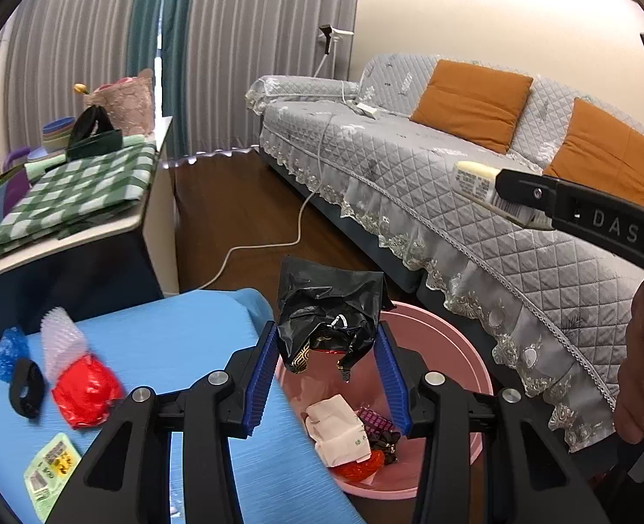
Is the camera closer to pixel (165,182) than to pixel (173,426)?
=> no
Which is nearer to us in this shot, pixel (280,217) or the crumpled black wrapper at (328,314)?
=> the crumpled black wrapper at (328,314)
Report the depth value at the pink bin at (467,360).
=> roughly 28.8 cm
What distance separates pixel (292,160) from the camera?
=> roughly 111.6 cm
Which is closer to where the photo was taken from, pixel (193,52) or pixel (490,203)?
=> pixel (490,203)
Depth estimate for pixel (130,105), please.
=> roughly 49.7 cm
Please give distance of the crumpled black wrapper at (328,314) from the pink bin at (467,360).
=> roughly 27.1 cm
